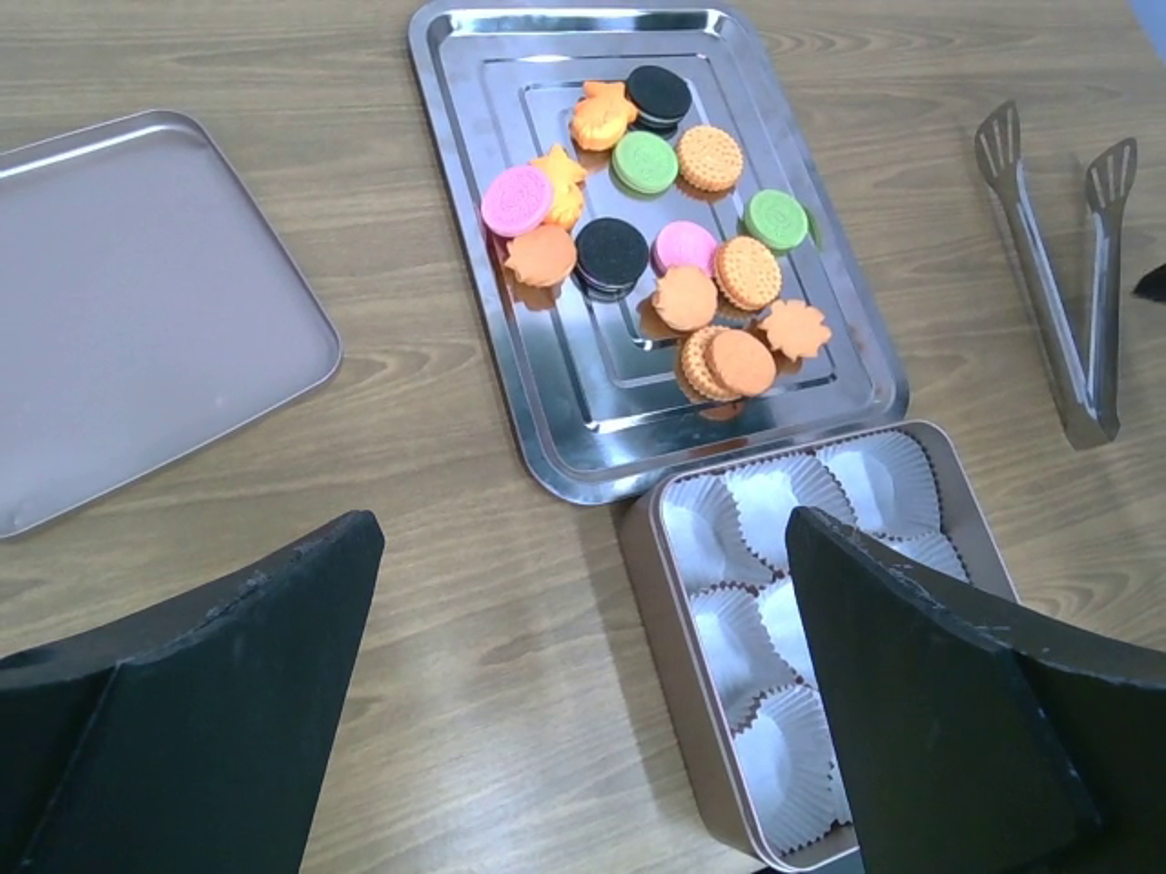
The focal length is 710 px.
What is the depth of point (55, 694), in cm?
6.0
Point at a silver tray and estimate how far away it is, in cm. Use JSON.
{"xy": [605, 423], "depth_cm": 40.8}
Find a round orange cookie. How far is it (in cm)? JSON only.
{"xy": [711, 155], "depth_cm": 47.4}
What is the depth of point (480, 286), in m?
0.405
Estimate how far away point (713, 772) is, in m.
0.332
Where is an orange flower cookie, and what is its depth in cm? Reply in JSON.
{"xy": [795, 328], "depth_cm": 44.6}
